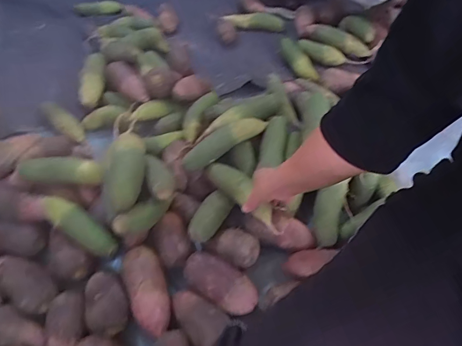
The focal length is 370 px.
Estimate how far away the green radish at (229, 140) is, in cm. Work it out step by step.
Edge pixels: (183, 166), (260, 119)
Real size ≈ 19.7 cm
Size in the image = sqrt((260 - 183)^2 + (166 - 119)^2) = 90 px
Depth = focal length * real size / size in the image = 370 * 19.7 / 90 = 81.0 cm
